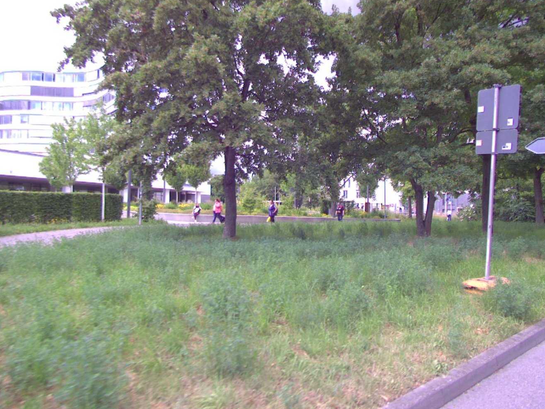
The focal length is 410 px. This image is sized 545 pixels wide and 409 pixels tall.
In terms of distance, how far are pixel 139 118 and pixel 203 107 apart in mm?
1770

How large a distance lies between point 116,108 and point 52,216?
10825 mm

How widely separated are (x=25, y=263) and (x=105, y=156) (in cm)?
381

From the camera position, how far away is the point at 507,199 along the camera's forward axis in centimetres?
3490

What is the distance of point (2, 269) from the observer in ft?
23.4

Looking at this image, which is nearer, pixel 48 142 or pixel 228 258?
pixel 228 258

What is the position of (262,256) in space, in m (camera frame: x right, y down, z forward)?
(-0.17, 0.91, 7.52)

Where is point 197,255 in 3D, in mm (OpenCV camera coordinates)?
(-1556, 1029, 8579)

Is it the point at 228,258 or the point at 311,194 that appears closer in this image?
the point at 228,258

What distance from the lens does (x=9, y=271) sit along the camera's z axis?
5.82m

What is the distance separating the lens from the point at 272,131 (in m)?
9.51

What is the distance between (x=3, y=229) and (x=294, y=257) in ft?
41.5

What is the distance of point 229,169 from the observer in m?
12.9

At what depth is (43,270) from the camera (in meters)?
6.77

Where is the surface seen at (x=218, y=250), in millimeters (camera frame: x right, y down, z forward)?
(-1021, 831, 7725)

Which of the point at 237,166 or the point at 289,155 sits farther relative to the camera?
the point at 237,166

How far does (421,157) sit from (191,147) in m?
6.15

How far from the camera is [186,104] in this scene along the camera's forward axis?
35.0ft

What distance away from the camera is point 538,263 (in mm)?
8148

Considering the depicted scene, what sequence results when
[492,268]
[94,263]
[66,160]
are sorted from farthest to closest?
[66,160]
[492,268]
[94,263]

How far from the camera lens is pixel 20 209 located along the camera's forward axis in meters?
18.7

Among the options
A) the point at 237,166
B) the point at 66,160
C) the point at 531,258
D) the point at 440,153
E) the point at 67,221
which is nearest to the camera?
the point at 531,258

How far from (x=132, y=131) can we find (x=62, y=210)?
487 inches
